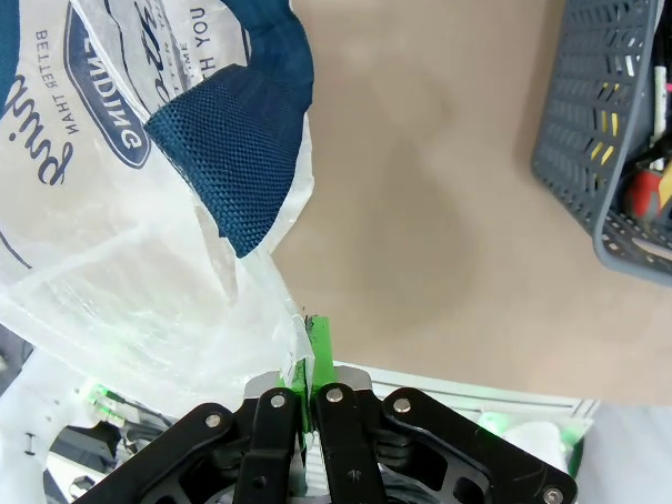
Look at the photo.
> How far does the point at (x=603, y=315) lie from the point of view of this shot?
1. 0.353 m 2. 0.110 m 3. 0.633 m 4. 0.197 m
1
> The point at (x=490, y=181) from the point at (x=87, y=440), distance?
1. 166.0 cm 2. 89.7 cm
2
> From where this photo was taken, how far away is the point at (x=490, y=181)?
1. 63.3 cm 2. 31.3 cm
2
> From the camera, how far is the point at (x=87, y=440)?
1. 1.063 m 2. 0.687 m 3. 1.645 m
2
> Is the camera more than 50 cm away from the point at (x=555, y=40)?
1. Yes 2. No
2
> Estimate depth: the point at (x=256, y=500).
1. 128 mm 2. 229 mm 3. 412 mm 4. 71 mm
4
